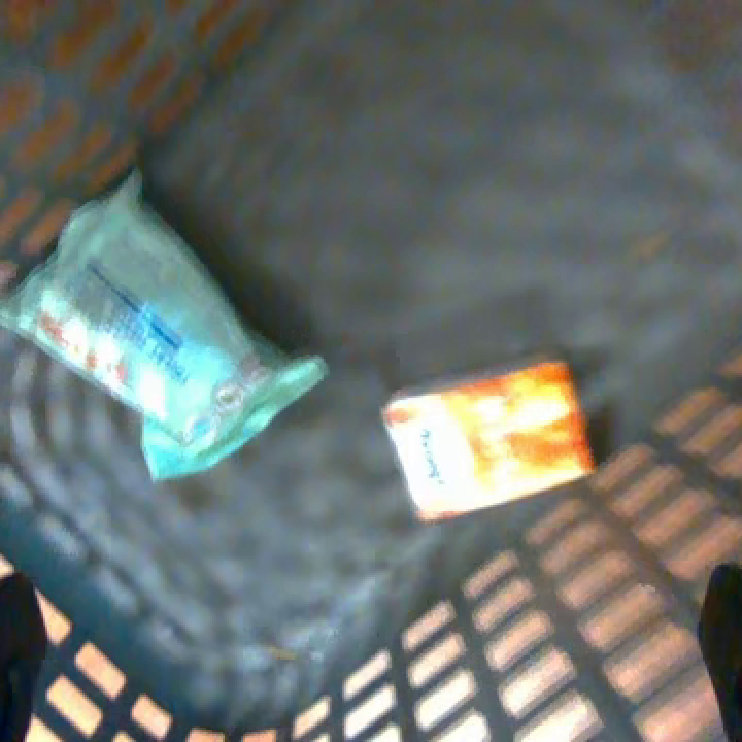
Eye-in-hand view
> I need the width of the orange box @ (487, 431). No need to be exact.
0.05 m
> What's the z-distance of the orange box @ (487, 431) from the camera? No need to be exact.
0.28 m
> I'd like the distance from the camera to the packet @ (120, 308). No need to be exact.
0.26 m
